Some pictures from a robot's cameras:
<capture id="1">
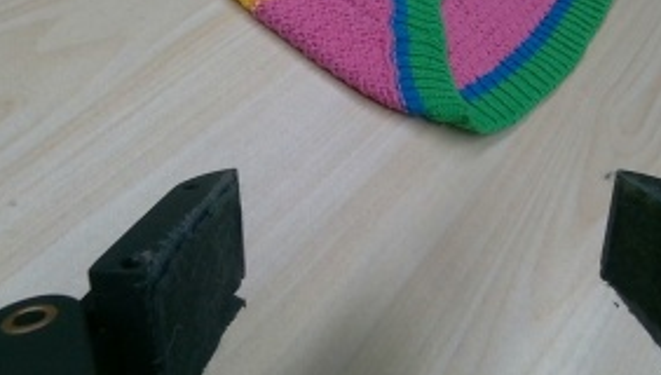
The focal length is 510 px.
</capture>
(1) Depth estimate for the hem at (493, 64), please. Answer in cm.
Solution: around 20.2 centimetres
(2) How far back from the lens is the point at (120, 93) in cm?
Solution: around 17.5 centimetres
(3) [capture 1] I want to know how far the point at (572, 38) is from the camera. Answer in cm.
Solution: around 21.6 centimetres
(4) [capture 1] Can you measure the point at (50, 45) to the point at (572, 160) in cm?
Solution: around 19.1 centimetres
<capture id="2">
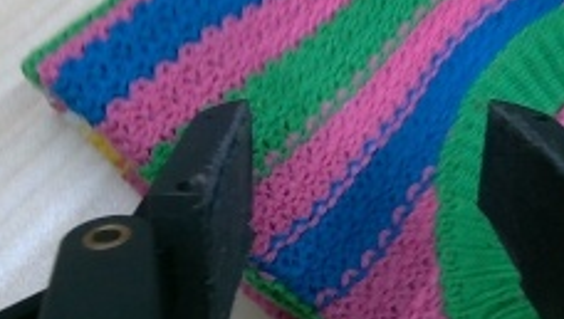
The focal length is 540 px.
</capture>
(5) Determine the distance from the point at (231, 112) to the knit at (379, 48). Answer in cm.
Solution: around 5.7 centimetres
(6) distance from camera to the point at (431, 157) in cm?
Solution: around 12.6 centimetres
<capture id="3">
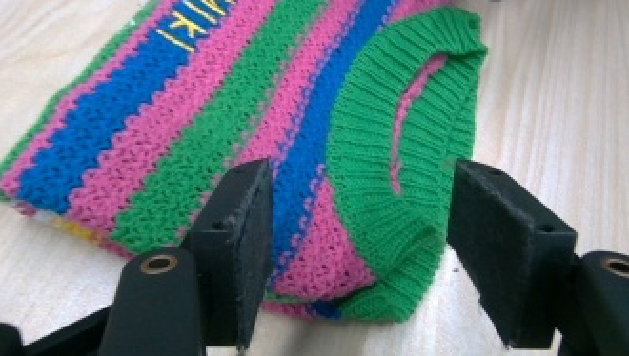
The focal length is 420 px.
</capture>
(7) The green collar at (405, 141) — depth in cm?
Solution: around 15.1 centimetres
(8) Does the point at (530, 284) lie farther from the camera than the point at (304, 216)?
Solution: no
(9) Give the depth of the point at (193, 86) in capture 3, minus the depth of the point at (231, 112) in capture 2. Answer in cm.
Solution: 4.5 centimetres
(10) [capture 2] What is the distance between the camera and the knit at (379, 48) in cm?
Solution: around 13.4 centimetres
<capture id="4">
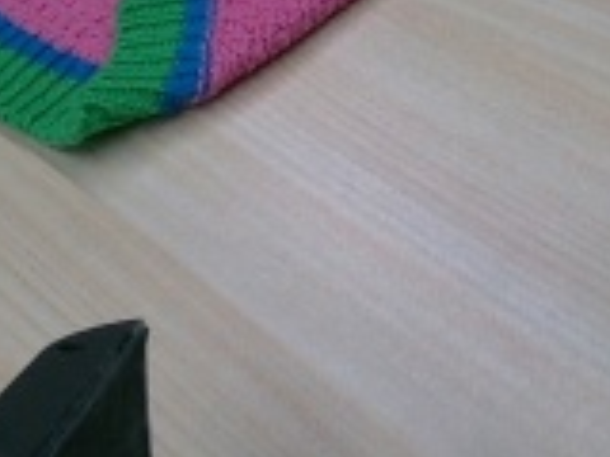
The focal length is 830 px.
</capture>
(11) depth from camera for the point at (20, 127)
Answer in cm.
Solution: around 18.9 centimetres
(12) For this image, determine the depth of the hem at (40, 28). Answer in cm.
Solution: around 20.9 centimetres
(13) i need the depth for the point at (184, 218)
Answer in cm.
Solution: around 16.9 centimetres
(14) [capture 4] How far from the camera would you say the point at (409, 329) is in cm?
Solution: around 14.5 centimetres
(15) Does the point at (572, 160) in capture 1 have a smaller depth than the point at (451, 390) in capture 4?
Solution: no
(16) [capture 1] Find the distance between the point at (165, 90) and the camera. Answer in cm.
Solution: around 17.8 centimetres
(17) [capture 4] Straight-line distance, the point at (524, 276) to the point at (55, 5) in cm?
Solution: around 13.6 centimetres
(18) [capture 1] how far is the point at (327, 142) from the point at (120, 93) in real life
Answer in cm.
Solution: around 7.0 centimetres
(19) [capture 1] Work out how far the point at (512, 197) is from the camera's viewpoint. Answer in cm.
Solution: around 17.4 centimetres
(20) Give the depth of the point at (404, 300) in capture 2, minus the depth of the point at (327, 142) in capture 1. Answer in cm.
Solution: -5.9 centimetres
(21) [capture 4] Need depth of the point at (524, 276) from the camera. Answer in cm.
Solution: around 14.6 centimetres
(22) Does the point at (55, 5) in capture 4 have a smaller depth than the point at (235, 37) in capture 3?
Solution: no
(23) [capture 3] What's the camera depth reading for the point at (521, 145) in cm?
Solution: around 16.6 centimetres
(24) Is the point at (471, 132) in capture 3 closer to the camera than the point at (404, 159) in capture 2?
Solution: no
